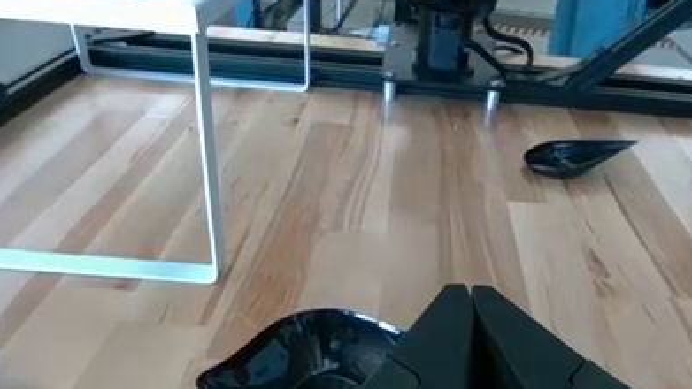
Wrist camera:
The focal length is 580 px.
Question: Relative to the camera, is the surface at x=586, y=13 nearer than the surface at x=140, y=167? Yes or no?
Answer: no

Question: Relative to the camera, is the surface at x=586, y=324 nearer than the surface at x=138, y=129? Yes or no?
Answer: yes

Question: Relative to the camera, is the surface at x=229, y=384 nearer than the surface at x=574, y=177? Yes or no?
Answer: yes

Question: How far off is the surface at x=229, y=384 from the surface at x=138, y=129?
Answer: 32.1 centimeters

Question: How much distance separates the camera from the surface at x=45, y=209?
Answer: 40.4 centimeters

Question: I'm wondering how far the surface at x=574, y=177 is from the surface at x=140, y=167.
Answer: 34.3 centimeters

